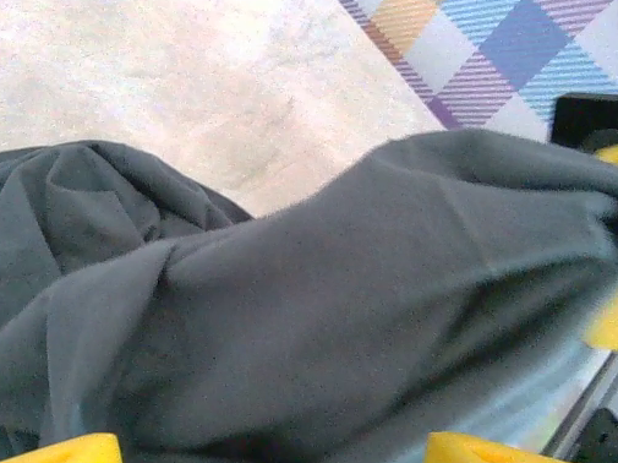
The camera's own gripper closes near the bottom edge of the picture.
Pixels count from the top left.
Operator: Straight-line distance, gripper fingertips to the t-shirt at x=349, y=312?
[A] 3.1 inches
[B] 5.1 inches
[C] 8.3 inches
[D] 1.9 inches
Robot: [D]
